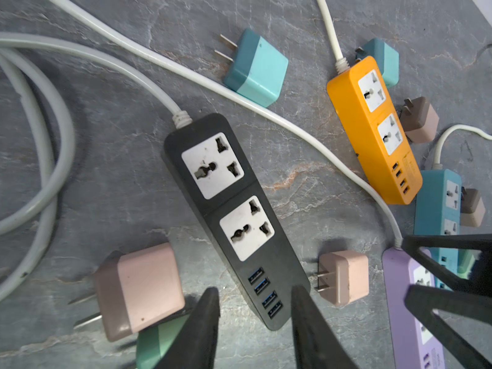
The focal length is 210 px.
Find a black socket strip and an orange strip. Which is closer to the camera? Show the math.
Black socket strip: pixel (230, 197), depth ~ 14.9 cm
Orange strip: pixel (374, 128), depth ~ 21.8 cm
Compare the depths: 14.9 < 21.8
Closer: black socket strip
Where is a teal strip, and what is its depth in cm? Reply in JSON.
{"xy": [437, 204], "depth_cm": 27.6}
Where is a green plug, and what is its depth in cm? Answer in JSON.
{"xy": [150, 348], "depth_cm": 13.2}
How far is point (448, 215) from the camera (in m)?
0.277
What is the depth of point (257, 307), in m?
0.155
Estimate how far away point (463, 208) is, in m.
0.325
